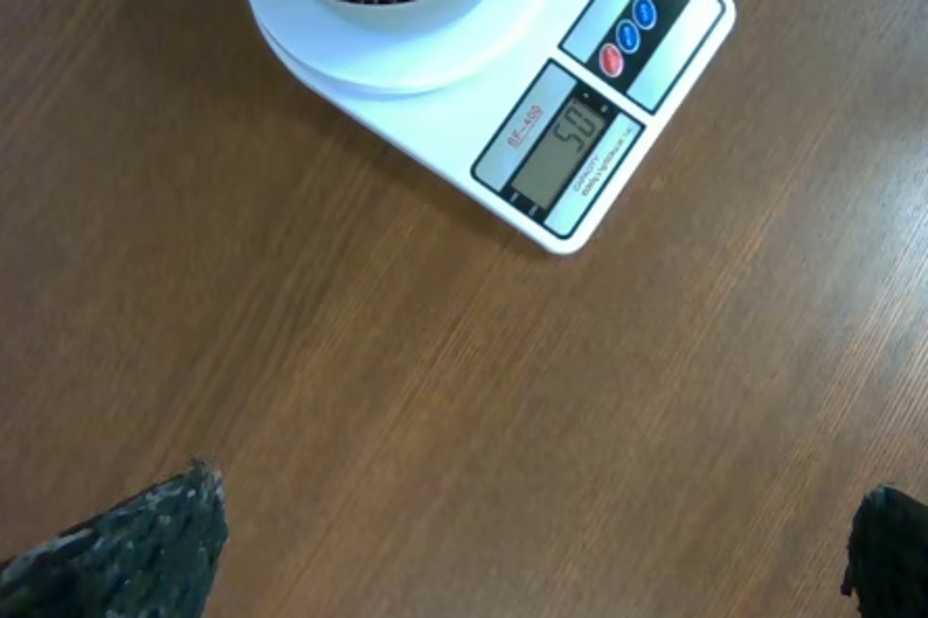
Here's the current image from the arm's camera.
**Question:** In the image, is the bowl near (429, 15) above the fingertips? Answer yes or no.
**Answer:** Yes

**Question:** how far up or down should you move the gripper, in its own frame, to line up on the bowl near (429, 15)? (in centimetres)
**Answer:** Up by 4.8 cm

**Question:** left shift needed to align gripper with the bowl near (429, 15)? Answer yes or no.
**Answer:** Yes

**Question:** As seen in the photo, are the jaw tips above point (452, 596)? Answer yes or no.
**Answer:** Yes

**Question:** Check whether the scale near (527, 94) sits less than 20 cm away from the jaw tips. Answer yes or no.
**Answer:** No

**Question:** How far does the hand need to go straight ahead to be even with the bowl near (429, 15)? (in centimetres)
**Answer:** 22.2 cm

